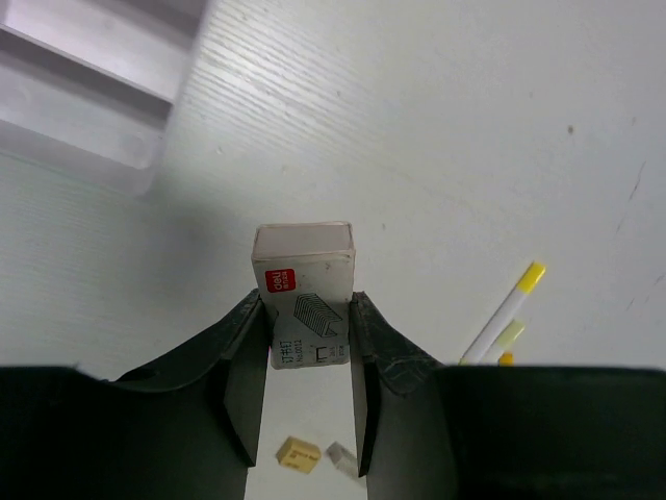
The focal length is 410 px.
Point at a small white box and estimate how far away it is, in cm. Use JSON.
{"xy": [302, 260], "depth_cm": 12.3}
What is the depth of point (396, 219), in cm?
32.2
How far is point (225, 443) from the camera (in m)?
0.086
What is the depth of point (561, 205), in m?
0.372
